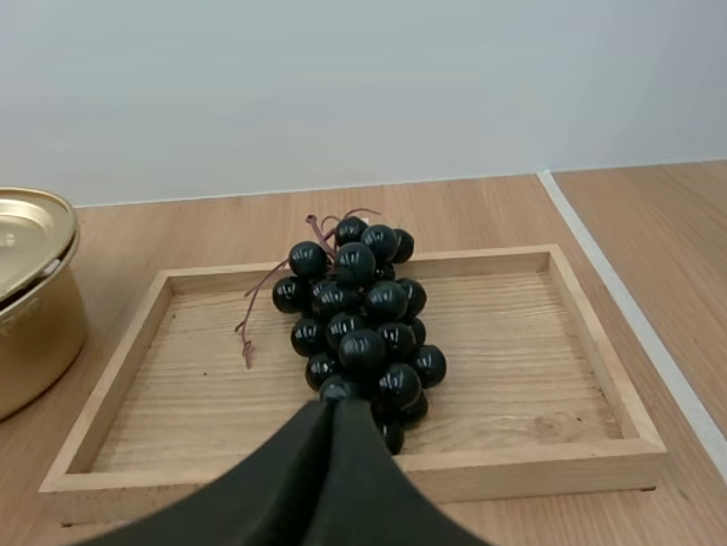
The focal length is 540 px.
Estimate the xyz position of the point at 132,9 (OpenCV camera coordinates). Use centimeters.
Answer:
(-16.8, -19.2, 40.1)

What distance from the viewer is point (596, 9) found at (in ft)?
1.30

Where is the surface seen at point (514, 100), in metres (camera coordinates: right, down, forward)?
(0.126, -0.143, 0.439)

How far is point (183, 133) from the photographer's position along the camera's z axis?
1.500ft

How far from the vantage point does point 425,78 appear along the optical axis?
0.43 meters

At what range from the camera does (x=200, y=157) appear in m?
0.47

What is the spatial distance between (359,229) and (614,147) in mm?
287

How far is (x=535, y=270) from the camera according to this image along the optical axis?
342mm

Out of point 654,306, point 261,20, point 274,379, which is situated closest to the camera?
point 274,379

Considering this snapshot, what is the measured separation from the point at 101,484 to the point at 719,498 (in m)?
0.26

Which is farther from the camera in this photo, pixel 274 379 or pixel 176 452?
pixel 274 379

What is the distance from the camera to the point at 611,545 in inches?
8.15

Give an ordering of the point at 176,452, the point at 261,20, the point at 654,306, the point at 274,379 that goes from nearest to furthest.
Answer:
the point at 176,452, the point at 274,379, the point at 654,306, the point at 261,20

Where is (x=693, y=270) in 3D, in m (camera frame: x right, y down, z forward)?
(0.220, -0.001, 0.342)

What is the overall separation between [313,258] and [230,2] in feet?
0.74

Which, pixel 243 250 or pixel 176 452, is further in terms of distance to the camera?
pixel 243 250

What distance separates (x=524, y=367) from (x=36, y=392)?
266 mm

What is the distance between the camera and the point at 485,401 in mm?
262

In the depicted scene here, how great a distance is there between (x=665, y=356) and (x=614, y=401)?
2.46 inches

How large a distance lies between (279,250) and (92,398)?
0.18 metres

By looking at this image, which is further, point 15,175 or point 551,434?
point 15,175

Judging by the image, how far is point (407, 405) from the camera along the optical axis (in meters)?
0.23

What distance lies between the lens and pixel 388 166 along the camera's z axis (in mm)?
474
